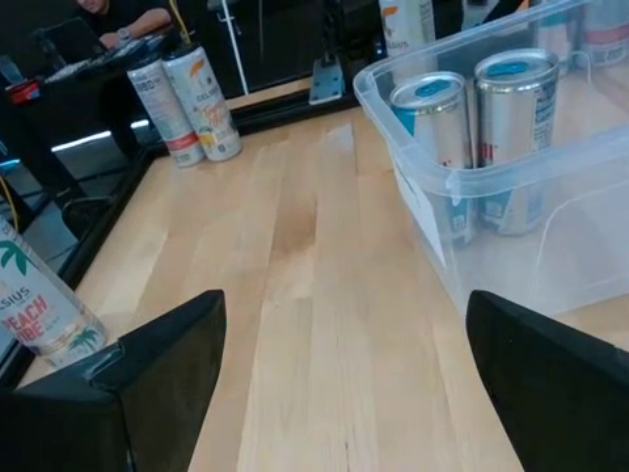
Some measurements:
Relative to the camera, the red-banded can at (157, 97) sits at a depth of 57cm.
The span of the silver can at (190, 72) from edge to edge is 5cm.
The actual length of the silver can at (190, 72) is close to 16cm.
